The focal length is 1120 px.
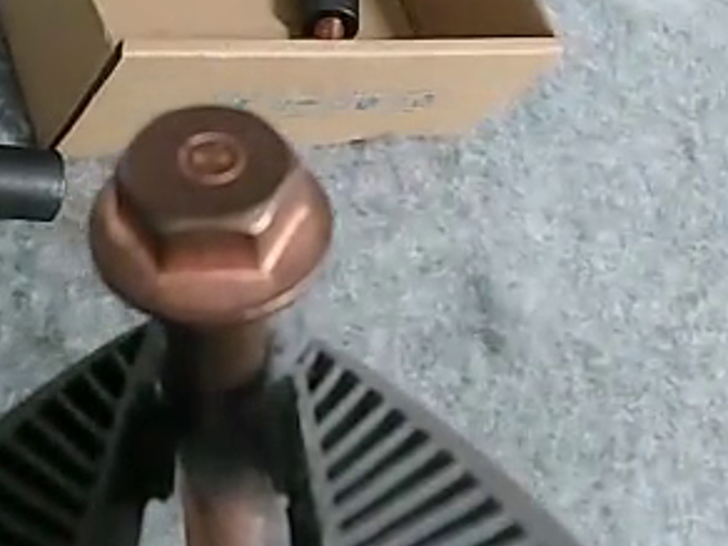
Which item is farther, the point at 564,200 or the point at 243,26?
the point at 564,200

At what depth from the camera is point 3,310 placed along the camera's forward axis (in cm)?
25.4

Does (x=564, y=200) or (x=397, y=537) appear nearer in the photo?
(x=397, y=537)

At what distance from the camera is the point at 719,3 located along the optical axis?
500 millimetres

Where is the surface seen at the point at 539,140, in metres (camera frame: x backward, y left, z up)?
(-0.393, -0.060, 0.046)

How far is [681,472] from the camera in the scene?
0.36 m

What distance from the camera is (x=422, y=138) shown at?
0.36 meters

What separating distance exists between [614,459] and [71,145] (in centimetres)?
18.4

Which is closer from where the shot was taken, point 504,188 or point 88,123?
point 88,123

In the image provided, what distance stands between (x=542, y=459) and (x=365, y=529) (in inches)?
9.45

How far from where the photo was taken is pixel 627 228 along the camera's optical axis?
397 mm

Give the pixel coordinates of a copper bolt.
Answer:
[210,223]

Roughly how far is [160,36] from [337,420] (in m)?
0.23

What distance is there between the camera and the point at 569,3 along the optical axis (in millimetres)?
440

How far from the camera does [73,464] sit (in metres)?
0.11

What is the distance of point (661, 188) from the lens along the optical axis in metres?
0.42

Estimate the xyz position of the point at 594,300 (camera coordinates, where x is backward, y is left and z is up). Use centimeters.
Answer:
(-37.2, -7.3, -0.8)

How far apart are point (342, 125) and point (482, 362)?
0.08 meters
